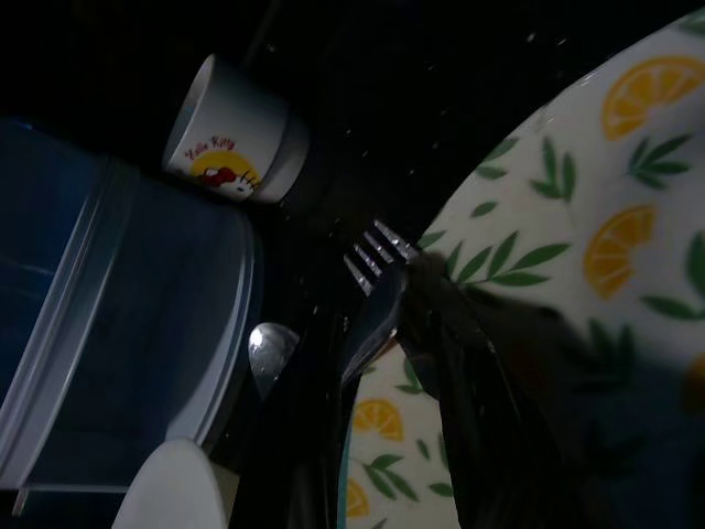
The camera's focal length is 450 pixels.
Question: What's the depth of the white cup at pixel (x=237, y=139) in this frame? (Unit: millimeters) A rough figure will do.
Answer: 275

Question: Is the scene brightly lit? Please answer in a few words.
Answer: No, it is dark.

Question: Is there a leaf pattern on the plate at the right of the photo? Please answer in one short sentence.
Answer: Yes, the plate is decorated with green leaves.

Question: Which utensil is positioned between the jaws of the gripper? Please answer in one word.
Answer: Fork

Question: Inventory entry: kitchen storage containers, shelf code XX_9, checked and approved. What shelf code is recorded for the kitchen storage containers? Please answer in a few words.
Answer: Shelf code XX_9

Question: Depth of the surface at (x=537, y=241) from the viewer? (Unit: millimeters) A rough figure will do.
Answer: 107

